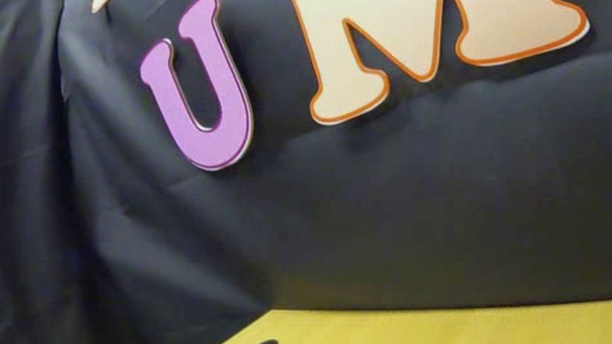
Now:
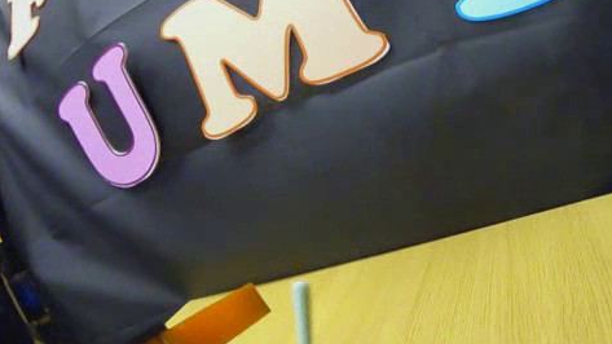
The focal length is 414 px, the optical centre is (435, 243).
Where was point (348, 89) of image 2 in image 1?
[523, 79]
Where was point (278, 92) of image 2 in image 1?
[423, 70]
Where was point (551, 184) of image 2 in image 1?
out of view
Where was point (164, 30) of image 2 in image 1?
out of view
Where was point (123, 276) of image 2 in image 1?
[198, 269]
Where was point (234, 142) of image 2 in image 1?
[353, 132]
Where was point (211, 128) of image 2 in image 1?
[323, 109]
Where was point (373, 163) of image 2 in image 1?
[547, 186]
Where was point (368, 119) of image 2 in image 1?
[550, 124]
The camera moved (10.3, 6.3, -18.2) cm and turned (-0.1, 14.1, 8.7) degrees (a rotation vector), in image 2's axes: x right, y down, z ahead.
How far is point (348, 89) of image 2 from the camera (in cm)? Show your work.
Same point in image 1: (523, 79)
Lens distortion: too large to triangulate
Depth ≈ 62.3 cm
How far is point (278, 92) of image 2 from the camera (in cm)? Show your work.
Same point in image 1: (423, 70)
Lens distortion: too large to triangulate
Depth ≈ 63.7 cm
